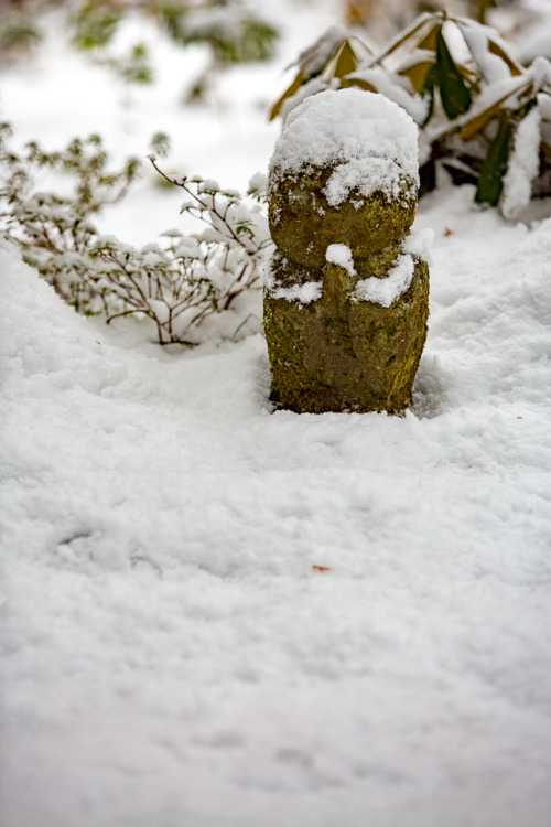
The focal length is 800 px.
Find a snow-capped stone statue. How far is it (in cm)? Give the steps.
Pixel: (345, 256)
Edge pixels: (343, 410), (349, 88)
Size in the image = sqrt((349 - 343)**2 + (410 - 88)**2) = 322 px
Real size ~ 32.2 cm
Depth = focal length * real size / size in the image = 800 * 32.2 / 322 = 80.0 cm
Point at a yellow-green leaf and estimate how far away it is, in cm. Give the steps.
Pixel: (495, 165)
Edge pixels: (485, 203), (507, 113)
Size in the image = sqrt((507 - 485)**2 + (203 - 113)**2) = 93 px
Real size ~ 13.8 cm
Depth = focal length * real size / size in the image = 800 * 13.8 / 93 = 118.7 cm
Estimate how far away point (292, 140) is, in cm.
77.7
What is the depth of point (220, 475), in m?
0.775
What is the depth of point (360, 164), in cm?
75.8
